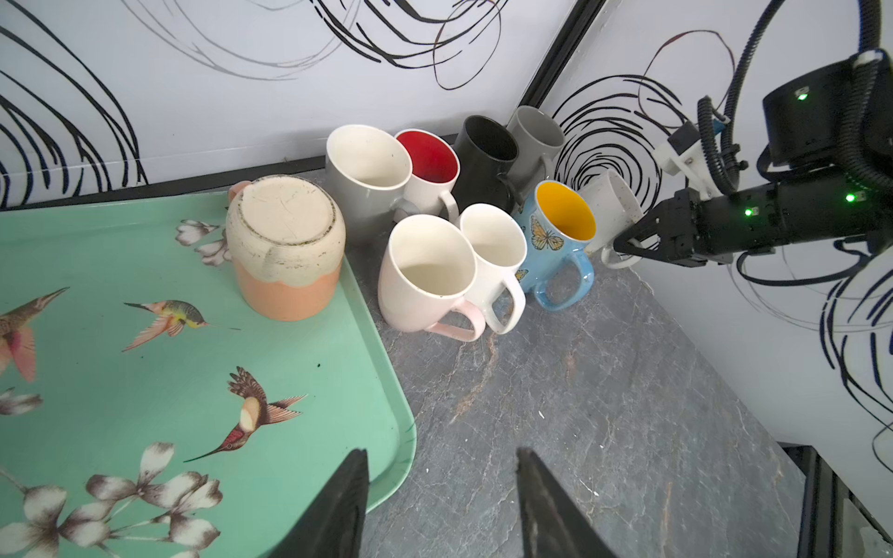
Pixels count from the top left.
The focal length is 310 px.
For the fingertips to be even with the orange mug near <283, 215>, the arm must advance 6.7 in.
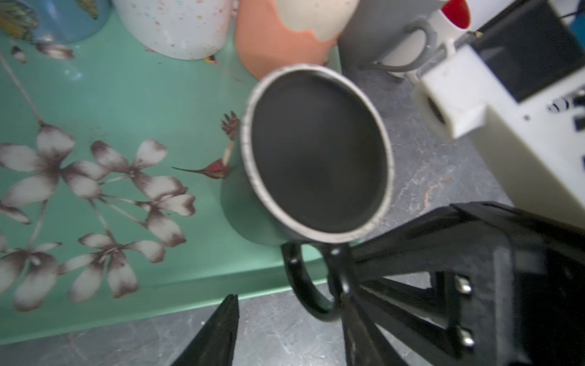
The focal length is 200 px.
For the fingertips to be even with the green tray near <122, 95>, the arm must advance 3.9 in.
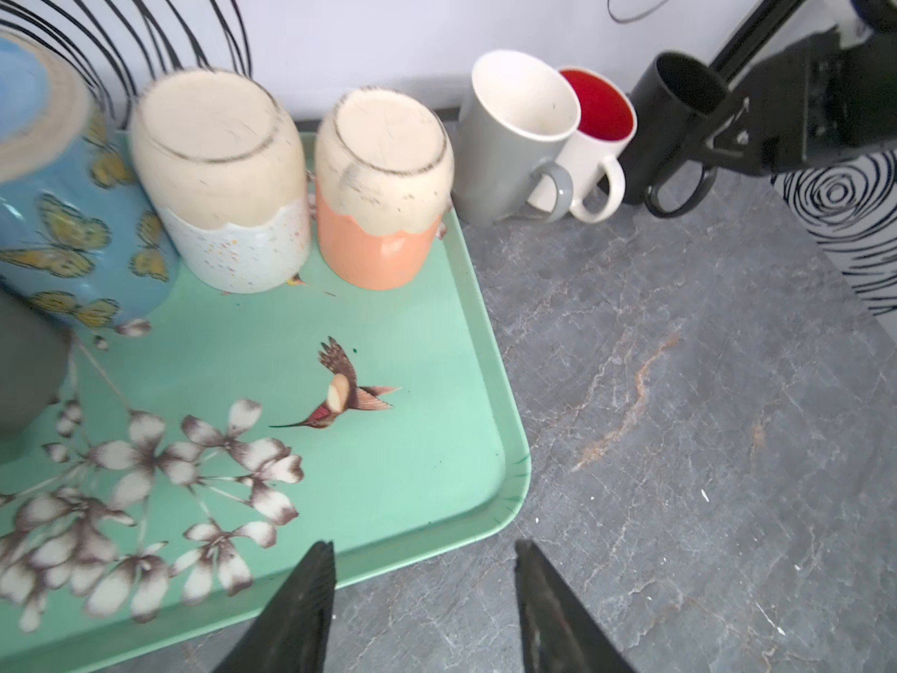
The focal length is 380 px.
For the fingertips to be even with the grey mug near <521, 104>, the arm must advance 10.7 in.
